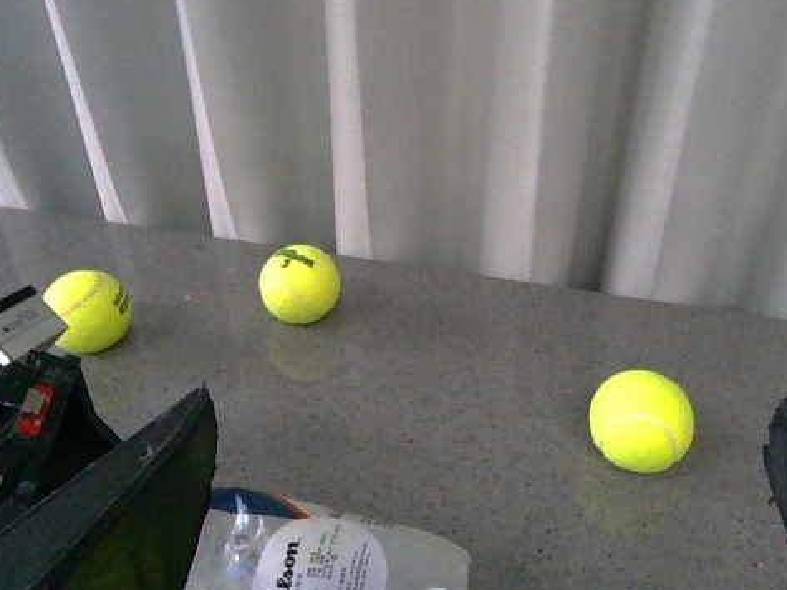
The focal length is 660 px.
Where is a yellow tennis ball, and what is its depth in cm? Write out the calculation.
Location: (91, 304)
Edges: (79, 271), (102, 349)
Apparent size = √((102 − 79)² + (349 − 271)²) = 81 px
Physical size ≈ 6.6 cm
Depth = focal length × physical size / apparent size = 660 × 6.6 / 81 = 53.8 cm
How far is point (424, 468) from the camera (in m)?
0.45
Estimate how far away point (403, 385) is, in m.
0.53
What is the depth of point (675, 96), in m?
0.54
